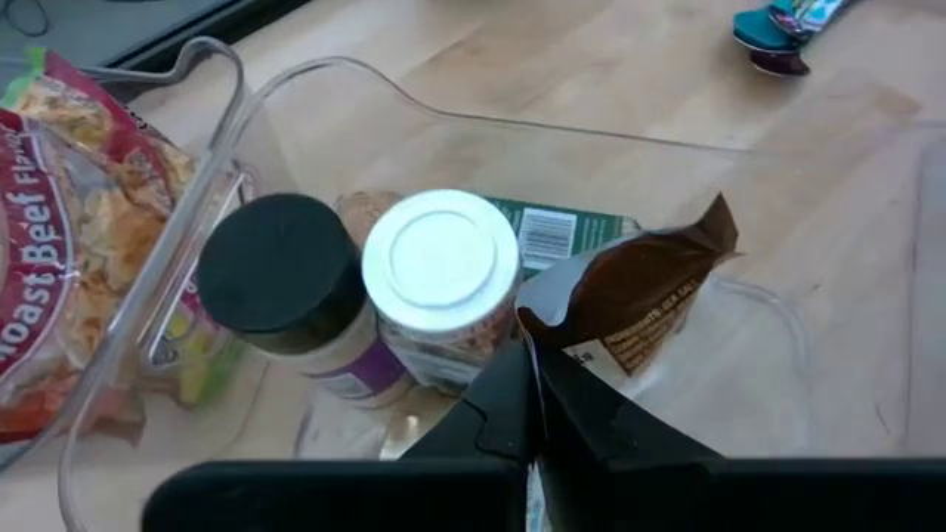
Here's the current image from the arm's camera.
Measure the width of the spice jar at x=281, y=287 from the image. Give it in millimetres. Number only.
36
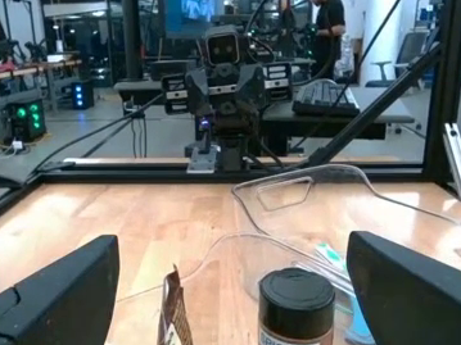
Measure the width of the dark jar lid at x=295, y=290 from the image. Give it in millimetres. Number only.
42
